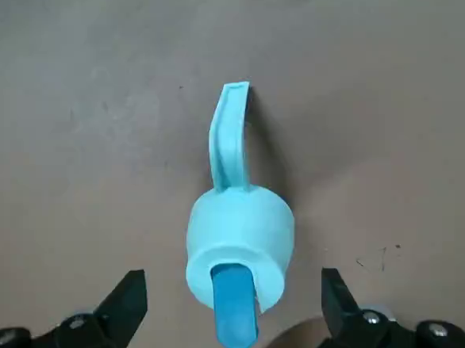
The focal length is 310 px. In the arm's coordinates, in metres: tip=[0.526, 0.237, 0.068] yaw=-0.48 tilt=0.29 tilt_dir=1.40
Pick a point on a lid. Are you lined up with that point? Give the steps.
Lid: at (240, 231)
Where the gripper would land: (235, 273)
Error right in the image ≈ 0.003 m
Error up in the image ≈ 0.021 m
Image right, in the arm's axes = (cos(yaw), sin(yaw)) = (cos(-0.48), sin(-0.48)) = (0.887, -0.462)
Image up, in the arm's axes = (-sin(yaw), cos(yaw)) = (0.462, 0.887)
Move = error right * image right + error up * image up = 0.003 * (0.887, -0.462) + 0.021 * (0.462, 0.887) = (0.012, 0.017) m
Target = tip + move = (0.526, 0.237) + (0.012, 0.017) = (0.538, 0.254) m
Length of the move = sqrt(0.012^2 + 0.017^2) = 0.021 m
Lined up (within 0.02 m)? 0.021 >= 0.02, so no
